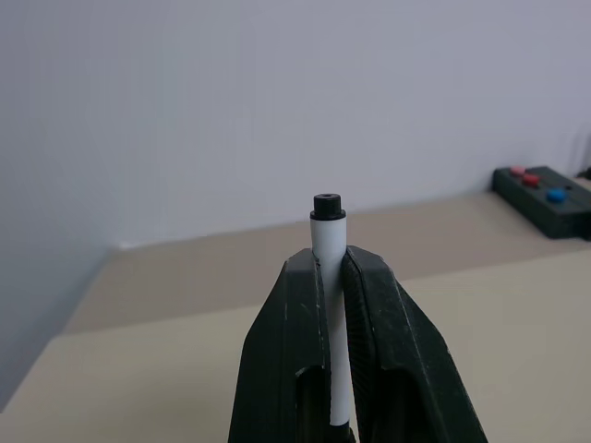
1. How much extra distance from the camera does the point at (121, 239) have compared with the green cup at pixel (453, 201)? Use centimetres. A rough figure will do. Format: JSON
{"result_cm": null}
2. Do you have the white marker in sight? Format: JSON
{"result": true}
